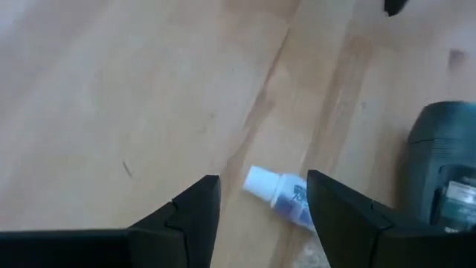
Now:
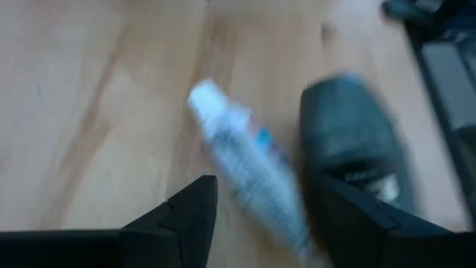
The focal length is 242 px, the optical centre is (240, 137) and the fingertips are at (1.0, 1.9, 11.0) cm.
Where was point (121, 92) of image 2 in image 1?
[281, 82]
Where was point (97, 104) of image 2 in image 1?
[266, 88]
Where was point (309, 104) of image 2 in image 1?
[429, 115]
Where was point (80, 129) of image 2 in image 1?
[255, 103]
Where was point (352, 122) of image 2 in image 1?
[465, 138]
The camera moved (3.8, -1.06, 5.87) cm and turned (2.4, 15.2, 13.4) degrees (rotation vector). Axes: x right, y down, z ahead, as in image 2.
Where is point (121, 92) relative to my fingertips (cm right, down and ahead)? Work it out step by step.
Match in image 1: (281, 82)
Lens distortion: small
Without the rotation = (281, 82) rotated by (-2.4, -15.2, -13.4) degrees = (204, 92)
Disparity in x = 204 - 121 = 83 px
Pixels from centre = 204 - 240 = -36 px
Depth = (focal length * move right - pixels from centre * move ahead) / disparity = (242 * 3.8 - (-36) * 5.87) / 83 = (919.6 - (-211.32)) / 83 = 1130.92 / 83 = 13.6 cm
Right of the camera = (x - centre x) * depth / focal length = (121 - 240) * 13.6 / 242 = -6.7 cm
Down from the camera = (y - centre y) * depth / focal length = (92 - 137) * 13.6 / 242 = -2.5 cm
Offset = (right, down, depth) - fingertips = (-6.7, -2.5, 13.6) - (1.0, 1.9, 11.0) = (-7.7, -4.4, 2.6) cm
Would closing now pinch that exact spot? no
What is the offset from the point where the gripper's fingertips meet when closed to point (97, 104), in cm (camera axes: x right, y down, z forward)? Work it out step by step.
Match in image 1: (266, 88)
Lens distortion: small
Without the rotation = (266, 88) rotated by (-2.4, -15.2, -13.4) degrees = (191, 101)
Disparity in x = 191 - 97 = 94 px
Pixels from centre = 191 - 240 = -49 px
Depth = (focal length * move right - pixels from centre * move ahead) / disparity = (242 * 3.8 - (-49) * 5.87) / 94 = (919.6 - (-287.63)) / 94 = 1207.23 / 94 = 12.8 cm
Right of the camera = (x - centre x) * depth / focal length = (97 - 240) * 12.8 / 242 = -7.6 cm
Down from the camera = (y - centre y) * depth / focal length = (104 - 137) * 12.8 / 242 = -1.7 cm
Offset = (right, down, depth) - fingertips = (-7.6, -1.7, 12.8) - (1.0, 1.9, 11.0) = (-8.6, -3.6, 1.8) cm
Would closing now pinch that exact spot? no
